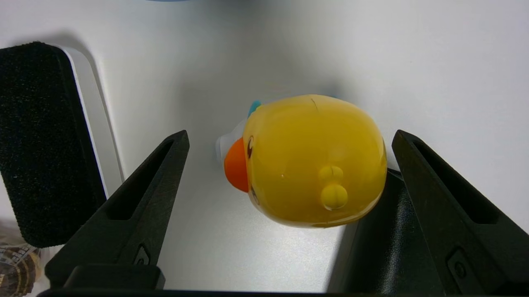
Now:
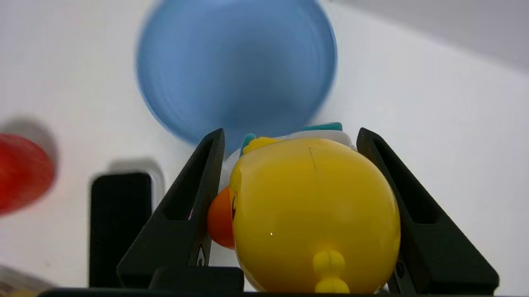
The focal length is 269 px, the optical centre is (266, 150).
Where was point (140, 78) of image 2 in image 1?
out of view
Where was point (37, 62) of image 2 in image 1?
out of view
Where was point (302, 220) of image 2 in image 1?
moved
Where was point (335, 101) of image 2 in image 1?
out of view
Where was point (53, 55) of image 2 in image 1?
out of view
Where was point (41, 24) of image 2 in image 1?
out of view
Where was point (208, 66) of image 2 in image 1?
out of view
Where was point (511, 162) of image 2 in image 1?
out of view
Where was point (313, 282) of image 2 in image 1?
on the gripper
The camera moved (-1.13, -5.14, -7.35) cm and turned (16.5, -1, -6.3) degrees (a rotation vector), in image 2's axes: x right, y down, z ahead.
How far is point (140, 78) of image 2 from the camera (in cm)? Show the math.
Same point in image 1: out of view, so can't triangulate
Estimated depth ≈ 26.5 cm
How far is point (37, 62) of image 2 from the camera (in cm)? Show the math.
Same point in image 1: out of view, so can't triangulate
Estimated depth ≈ 30.1 cm
